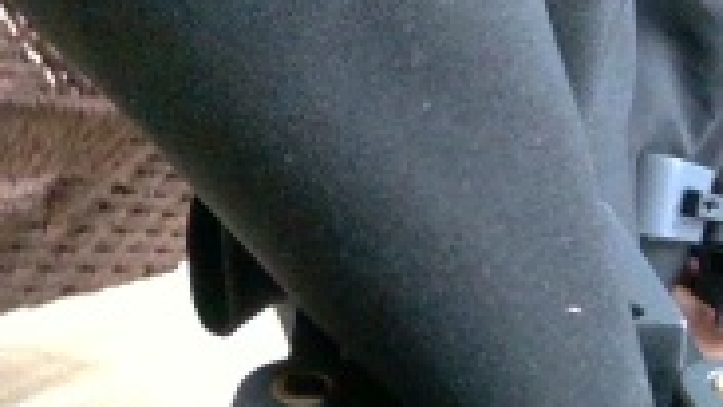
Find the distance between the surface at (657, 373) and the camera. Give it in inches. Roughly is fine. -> 3
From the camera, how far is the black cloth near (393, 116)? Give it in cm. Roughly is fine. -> 7
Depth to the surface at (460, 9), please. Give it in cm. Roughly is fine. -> 7
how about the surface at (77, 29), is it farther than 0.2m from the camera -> no
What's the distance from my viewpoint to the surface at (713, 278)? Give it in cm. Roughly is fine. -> 30
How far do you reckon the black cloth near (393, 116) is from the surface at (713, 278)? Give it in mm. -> 262
